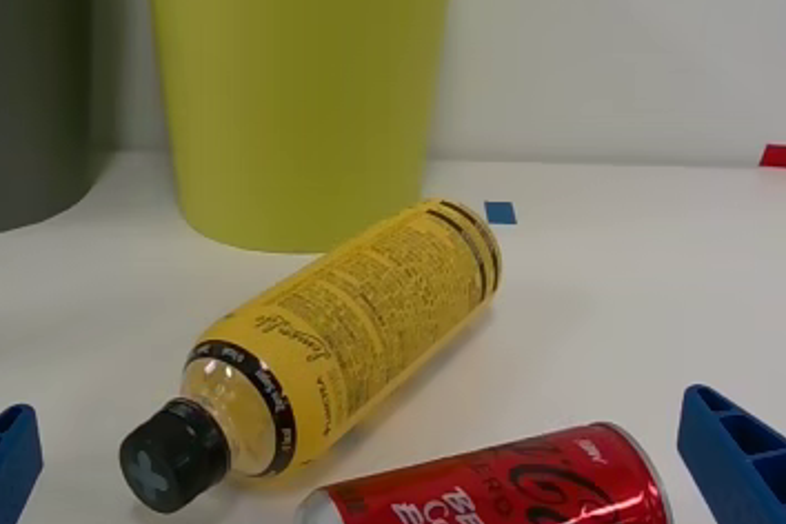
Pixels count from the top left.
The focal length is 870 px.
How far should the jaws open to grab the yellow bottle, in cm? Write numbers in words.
six centimetres
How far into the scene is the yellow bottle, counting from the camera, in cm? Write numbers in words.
thirty-one centimetres
